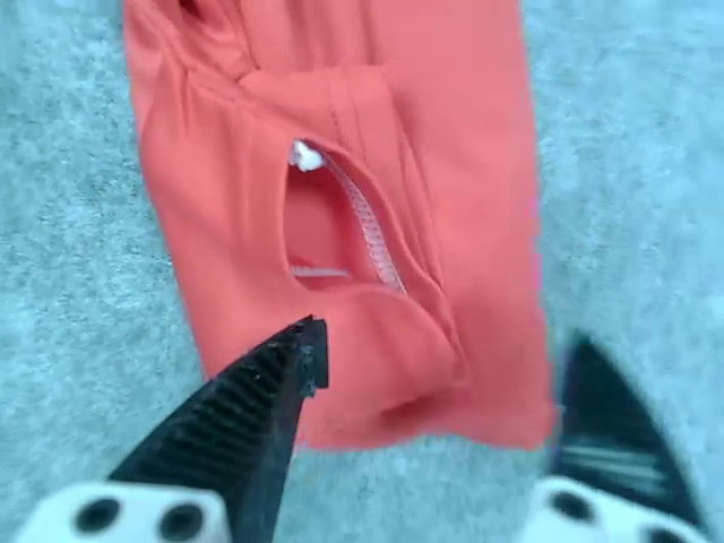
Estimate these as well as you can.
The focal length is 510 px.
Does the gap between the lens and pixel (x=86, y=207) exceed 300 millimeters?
No.
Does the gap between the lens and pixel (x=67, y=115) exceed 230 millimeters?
No.
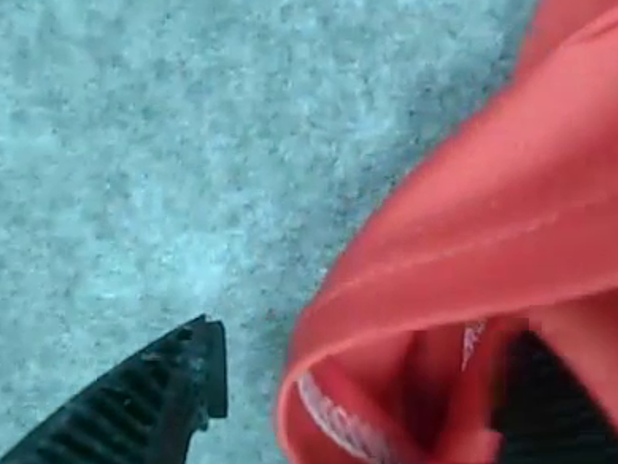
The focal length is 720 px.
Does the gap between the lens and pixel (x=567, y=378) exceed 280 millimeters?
No.
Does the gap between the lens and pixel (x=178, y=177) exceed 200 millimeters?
No.
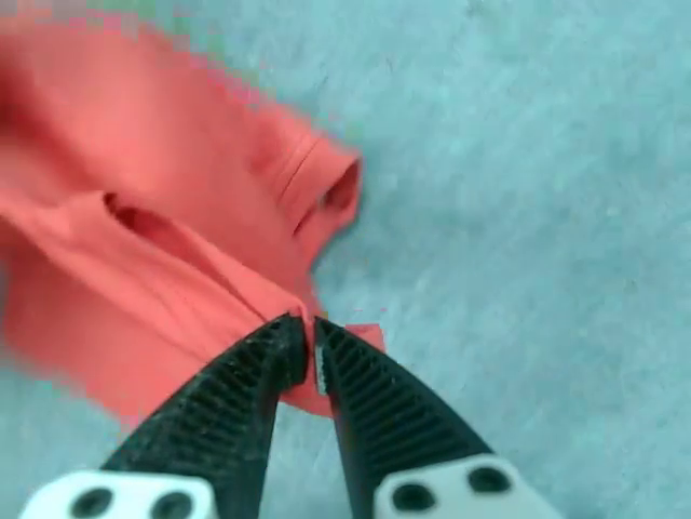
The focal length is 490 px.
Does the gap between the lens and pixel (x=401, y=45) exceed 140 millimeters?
Yes.
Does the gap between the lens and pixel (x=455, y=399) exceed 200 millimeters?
Yes.
